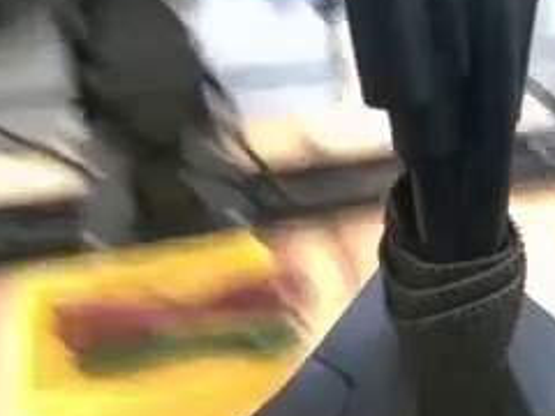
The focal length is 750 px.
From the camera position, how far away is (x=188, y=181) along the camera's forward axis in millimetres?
579

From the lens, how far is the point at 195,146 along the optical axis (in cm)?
57.5

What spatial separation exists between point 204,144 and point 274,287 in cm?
17.6

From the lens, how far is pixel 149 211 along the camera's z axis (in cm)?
58.2

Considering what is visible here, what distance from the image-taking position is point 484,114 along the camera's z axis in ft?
0.241

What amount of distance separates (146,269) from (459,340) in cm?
42.6

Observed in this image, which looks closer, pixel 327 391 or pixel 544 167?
pixel 327 391

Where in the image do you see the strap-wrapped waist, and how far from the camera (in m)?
(447,273), 0.078 m

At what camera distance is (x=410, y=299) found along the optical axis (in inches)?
3.13

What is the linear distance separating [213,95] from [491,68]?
0.496 metres

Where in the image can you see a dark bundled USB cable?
(435,19)

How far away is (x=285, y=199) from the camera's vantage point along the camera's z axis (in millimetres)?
626

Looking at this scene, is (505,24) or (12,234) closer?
(505,24)

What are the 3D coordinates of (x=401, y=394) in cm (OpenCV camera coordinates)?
(1.1, 1.6, 6.6)

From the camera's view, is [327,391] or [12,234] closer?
[327,391]

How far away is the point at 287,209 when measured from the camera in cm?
61.8

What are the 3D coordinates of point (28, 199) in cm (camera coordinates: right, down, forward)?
(-20.0, -0.8, 63.4)

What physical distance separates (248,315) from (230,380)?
0.037 m

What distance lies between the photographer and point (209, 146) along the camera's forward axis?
0.593 metres
